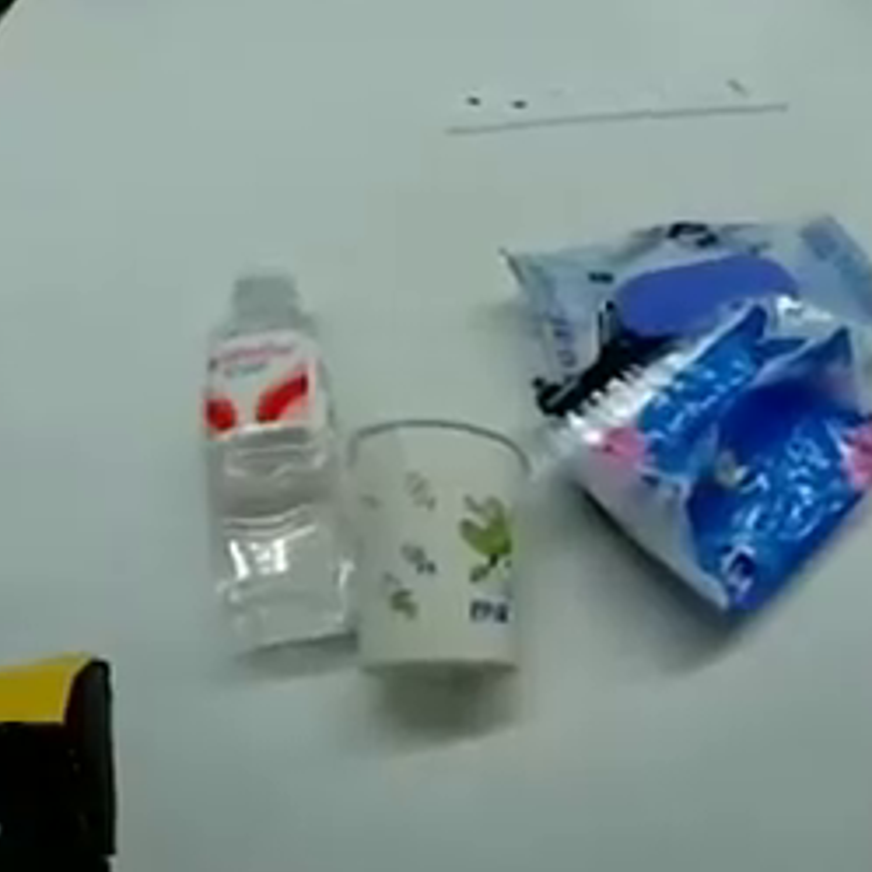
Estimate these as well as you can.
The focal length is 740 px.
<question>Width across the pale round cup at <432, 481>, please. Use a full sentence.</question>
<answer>To grasp the pale round cup at <432, 481>, the gripper must open about 0.051 metres.</answer>
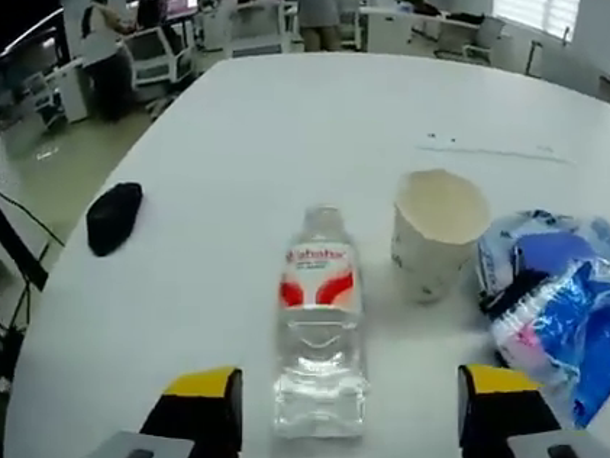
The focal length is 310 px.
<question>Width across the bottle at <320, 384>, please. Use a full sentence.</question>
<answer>To grasp the bottle at <320, 384>, the gripper must open about 0.046 metres.</answer>
